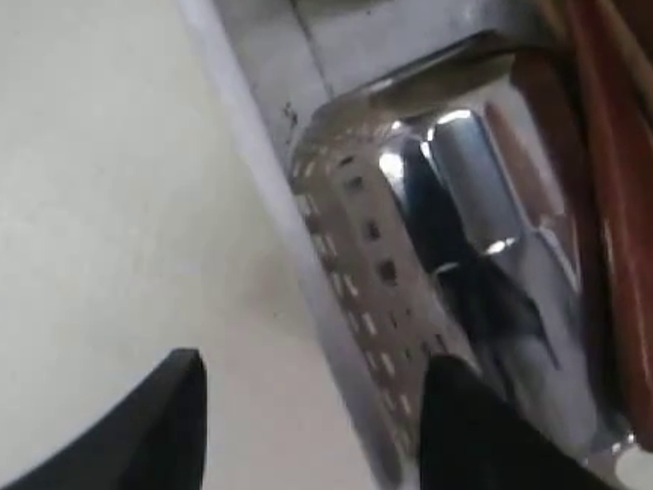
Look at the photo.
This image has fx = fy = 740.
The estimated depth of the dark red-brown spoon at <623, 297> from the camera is 5.1 in.
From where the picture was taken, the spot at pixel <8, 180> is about 7.6 in away.
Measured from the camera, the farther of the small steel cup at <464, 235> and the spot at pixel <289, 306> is the spot at pixel <289, 306>.
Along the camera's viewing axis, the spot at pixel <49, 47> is 7.5 in out.
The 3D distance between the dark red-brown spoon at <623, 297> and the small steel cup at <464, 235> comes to 1.1 in.
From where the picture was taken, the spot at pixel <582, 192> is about 5.2 in away.
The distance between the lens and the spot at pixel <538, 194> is 5.2 in.
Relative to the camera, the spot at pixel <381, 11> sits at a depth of 7.8 in.
